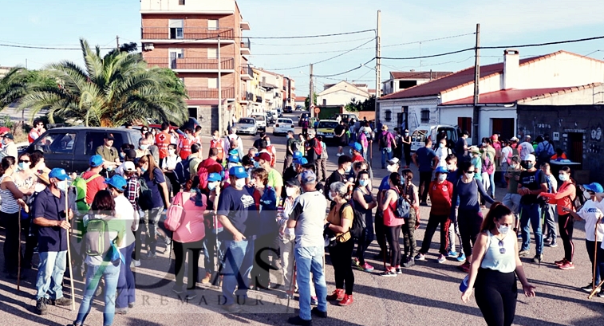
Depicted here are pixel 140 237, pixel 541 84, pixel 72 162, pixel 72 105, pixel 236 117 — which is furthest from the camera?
pixel 236 117

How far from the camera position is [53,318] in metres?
6.88

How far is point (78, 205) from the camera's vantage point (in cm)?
809

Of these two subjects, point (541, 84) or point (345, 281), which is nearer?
point (345, 281)

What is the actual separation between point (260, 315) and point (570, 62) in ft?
122

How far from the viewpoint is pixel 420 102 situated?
1511 inches

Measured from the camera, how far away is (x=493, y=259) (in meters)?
5.44

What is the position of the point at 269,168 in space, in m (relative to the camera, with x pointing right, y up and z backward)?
(-0.52, -0.09, -9.70)

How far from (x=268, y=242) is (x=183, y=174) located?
4469mm

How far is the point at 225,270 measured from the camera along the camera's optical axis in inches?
291

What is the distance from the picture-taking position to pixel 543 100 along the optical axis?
28247mm

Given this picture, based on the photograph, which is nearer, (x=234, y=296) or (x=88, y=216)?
(x=88, y=216)

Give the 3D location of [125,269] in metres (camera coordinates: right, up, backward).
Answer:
(-1.91, -1.15, -6.61)

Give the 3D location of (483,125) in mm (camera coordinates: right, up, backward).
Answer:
(8849, 1824, -30157)

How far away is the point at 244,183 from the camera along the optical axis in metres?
7.58

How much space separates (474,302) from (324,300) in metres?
2.04

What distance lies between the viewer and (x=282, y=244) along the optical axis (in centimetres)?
854

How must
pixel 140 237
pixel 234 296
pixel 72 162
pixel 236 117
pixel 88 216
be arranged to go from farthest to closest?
1. pixel 236 117
2. pixel 72 162
3. pixel 140 237
4. pixel 234 296
5. pixel 88 216

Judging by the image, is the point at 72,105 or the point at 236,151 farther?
the point at 72,105

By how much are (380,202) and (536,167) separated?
4.28 m

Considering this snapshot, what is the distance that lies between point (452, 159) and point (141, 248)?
213 inches

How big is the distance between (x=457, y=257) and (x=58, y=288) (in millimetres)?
6008

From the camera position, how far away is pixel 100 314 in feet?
23.3
